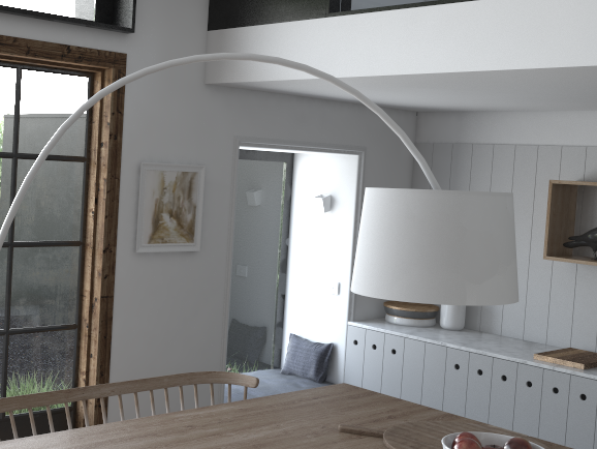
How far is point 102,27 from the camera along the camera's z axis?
4377mm

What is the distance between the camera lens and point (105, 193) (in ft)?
14.9

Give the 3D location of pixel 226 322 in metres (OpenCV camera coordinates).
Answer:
(-0.41, 0.56, 5.21)

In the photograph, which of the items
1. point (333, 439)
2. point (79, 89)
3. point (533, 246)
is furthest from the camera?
point (533, 246)

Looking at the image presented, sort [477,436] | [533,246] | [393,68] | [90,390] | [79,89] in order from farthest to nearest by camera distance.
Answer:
[533,246], [79,89], [393,68], [90,390], [477,436]

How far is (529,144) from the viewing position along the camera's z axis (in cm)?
575

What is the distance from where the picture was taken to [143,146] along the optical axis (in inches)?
185

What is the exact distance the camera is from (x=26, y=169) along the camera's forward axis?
4367mm

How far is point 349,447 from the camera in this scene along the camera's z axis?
3.26 metres

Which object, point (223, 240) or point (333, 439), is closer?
point (333, 439)

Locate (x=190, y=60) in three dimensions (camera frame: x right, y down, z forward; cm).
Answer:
(-29, -44, 245)

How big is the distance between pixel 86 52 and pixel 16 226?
916 millimetres

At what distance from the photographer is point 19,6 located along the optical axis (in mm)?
4241

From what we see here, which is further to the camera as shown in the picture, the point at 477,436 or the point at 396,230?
the point at 477,436

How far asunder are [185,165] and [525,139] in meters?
2.20

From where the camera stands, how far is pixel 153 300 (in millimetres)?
4828

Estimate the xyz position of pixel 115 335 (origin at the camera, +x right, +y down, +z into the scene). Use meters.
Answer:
(-0.95, 0.58, 4.67)

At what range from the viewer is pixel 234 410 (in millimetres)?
3625

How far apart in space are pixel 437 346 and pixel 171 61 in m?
3.47

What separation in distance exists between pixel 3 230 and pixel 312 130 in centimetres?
334

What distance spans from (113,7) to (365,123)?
1970 millimetres

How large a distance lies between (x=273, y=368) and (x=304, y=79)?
2.60 m

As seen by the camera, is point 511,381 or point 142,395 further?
point 511,381
